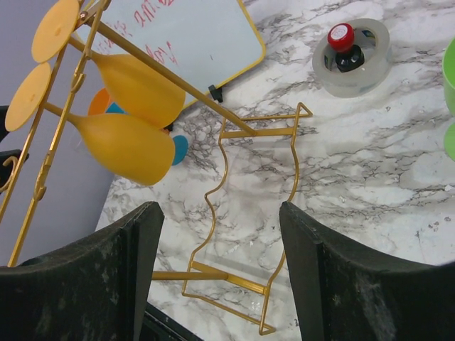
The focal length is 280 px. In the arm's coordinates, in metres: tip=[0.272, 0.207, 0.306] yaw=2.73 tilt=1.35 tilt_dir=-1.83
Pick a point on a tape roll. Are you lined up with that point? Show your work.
Tape roll: at (354, 83)
Going straight down, the gripper lands at: (353, 261)
Offset right in the picture ≈ 0.058 m
Offset up in the picture ≈ 0.240 m
Picture right, in the arm's axes = (cos(yaw), sin(yaw)) = (cos(2.73), sin(2.73)) = (-0.916, 0.400)
Picture up, in the arm's axes = (-sin(yaw), cos(yaw)) = (-0.400, -0.916)
Move = offset right × picture right + offset up × picture up = 0.058 × (-0.916, 0.400) + 0.240 × (-0.400, -0.916) = (-0.149, -0.197) m
New position = tip + move = (0.272, 0.207) + (-0.149, -0.197) = (0.123, 0.010) m
Distance to move = √((-0.149)² + (-0.197)²) = 0.247 m
Lined up (within 0.02 m)? 0.247 ≥ 0.02, so no
